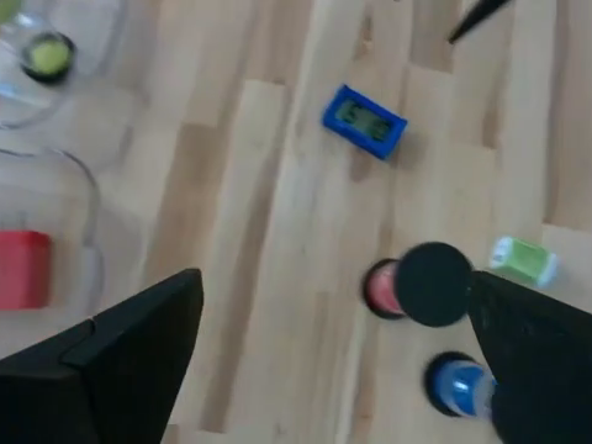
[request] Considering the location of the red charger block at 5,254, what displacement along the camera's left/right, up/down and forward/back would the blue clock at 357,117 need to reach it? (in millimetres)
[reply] 252mm left, 108mm down and 50mm back
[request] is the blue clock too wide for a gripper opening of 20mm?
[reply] Yes
